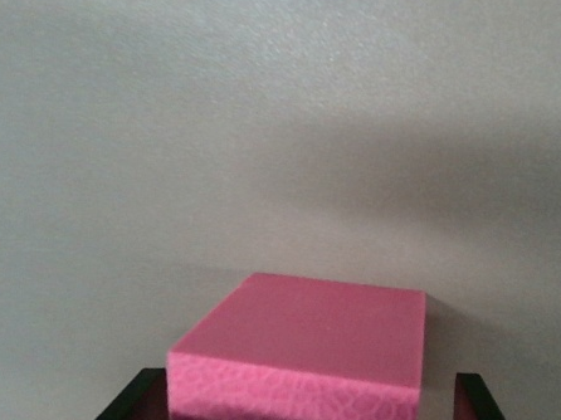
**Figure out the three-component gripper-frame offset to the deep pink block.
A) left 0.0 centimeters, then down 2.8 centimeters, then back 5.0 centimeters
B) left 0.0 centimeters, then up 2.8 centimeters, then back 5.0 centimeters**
B) left 0.0 centimeters, then up 2.8 centimeters, then back 5.0 centimeters

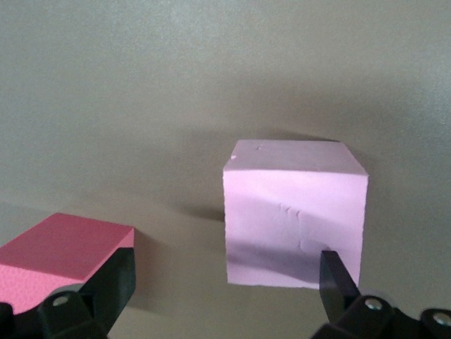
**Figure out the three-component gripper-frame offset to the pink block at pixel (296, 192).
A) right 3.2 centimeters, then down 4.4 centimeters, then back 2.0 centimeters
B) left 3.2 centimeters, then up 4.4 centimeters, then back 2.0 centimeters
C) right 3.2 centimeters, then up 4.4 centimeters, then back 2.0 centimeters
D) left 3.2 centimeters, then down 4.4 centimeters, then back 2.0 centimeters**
C) right 3.2 centimeters, then up 4.4 centimeters, then back 2.0 centimeters

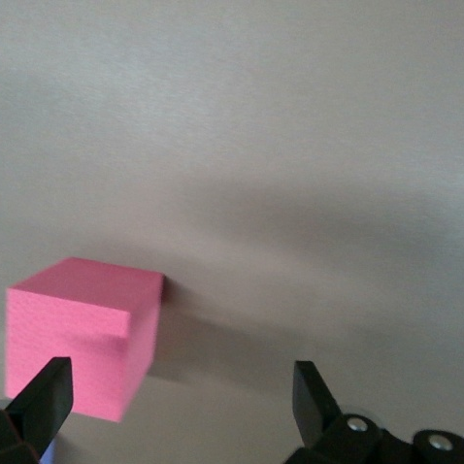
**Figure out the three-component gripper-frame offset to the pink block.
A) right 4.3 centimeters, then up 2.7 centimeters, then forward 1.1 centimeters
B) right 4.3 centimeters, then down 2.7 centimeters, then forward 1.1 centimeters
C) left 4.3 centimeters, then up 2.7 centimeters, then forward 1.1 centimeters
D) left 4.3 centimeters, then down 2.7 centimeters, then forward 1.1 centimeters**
C) left 4.3 centimeters, then up 2.7 centimeters, then forward 1.1 centimeters

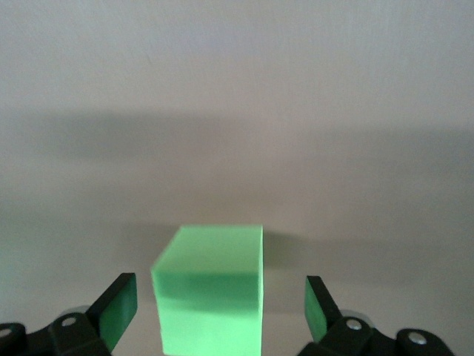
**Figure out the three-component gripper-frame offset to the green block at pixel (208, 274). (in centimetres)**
left 0.5 centimeters, then up 1.8 centimeters, then back 2.0 centimeters

